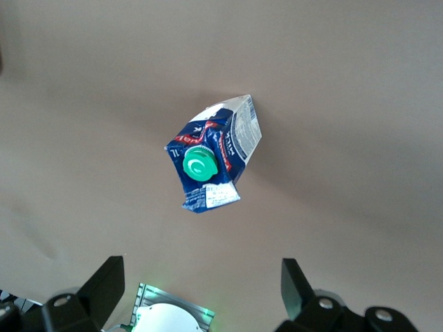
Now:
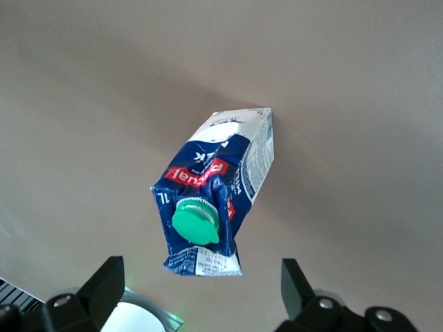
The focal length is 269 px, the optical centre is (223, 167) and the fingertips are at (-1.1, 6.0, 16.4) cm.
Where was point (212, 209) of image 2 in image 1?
[210, 152]
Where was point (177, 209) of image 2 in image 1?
[185, 156]
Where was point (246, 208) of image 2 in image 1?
[241, 166]
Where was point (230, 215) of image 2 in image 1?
[227, 167]
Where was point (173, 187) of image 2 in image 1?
[180, 144]
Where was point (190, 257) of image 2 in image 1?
[201, 197]
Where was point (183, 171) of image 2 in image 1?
[186, 136]
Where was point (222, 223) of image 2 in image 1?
[218, 159]
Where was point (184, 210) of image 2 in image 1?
[190, 154]
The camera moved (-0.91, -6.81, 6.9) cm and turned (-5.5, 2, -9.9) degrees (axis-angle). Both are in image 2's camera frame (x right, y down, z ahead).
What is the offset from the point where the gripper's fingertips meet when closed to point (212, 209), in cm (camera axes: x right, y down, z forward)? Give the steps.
Same point in image 1: (210, 152)
Lens distortion: small
With the camera's turn undone = (210, 152) rotated by (5.5, -2, 9.9) degrees = (205, 123)
Disparity in y = 123 − 209 = -86 px
Pixels from centre = 123 − 167 = -44 px
Depth = (focal length × move down − pixels from centre × move ahead) ÷ disparity = (269 × (-6.81) − (-44) × 6.9) ÷ (-86) = (-1831.89 − (-303.6)) ÷ (-86) = -1528.29 ÷ (-86) = 17.8 cm
Right of the camera = (x − centre x) × depth ÷ focal length = (212 − 223) × 17.8 ÷ 269 = -0.7 cm
Down from the camera = (y − centre y) × depth ÷ focal length = (209 − 167) × 17.8 ÷ 269 = 2.8 cm
Offset = (right, down, depth) − fingertips = (-0.7, 2.8, 17.8) − (-1.1, 6.0, 16.4) = (0.4, -3.2, 1.4) cm
Would the fingertips close on that exact spot? no
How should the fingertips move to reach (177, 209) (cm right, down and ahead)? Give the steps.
Same point in image 1: (185, 156)
Lens distortion: small
With the camera's turn undone = (185, 156) rotated by (5.5, -2, 9.9) degrees = (180, 123)
Disparity in y = 123 − 209 = -86 px
Pixels from centre = 123 − 167 = -44 px
Depth = (focal length × move down − pixels from centre × move ahead) ÷ disparity = (269 × (-6.81) − (-44) × 6.9) ÷ (-86) = (-1831.89 − (-303.6)) ÷ (-86) = -1528.29 ÷ (-86) = 17.8 cm
Right of the camera = (x − centre x) × depth ÷ focal length = (177 − 223) × 17.8 ÷ 269 = -3.0 cm
Down from the camera = (y − centre y) × depth ÷ focal length = (209 − 167) × 17.8 ÷ 269 = 2.8 cm
Offset = (right, down, depth) − fingertips = (-3.0, 2.8, 17.8) − (-1.1, 6.0, 16.4) = (-1.9, -3.2, 1.4) cm
Would the fingertips close on that exact spot? no
